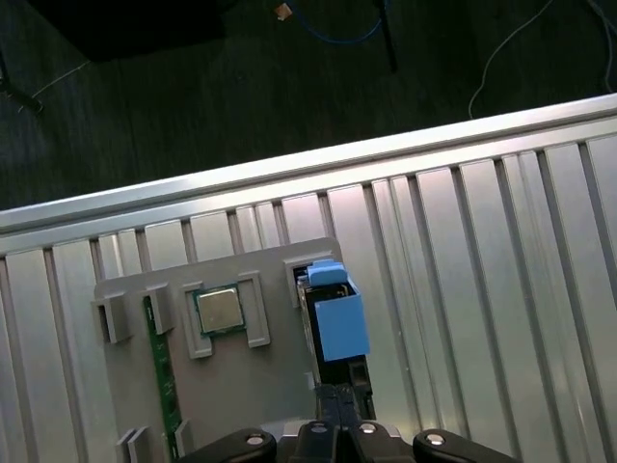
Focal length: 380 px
Q1. I'd like the distance from the camera to the small square silver chip.
A1. 30.0 centimeters

Q2. I'd like to know the width of the small square silver chip.
A2. 3.3 centimeters

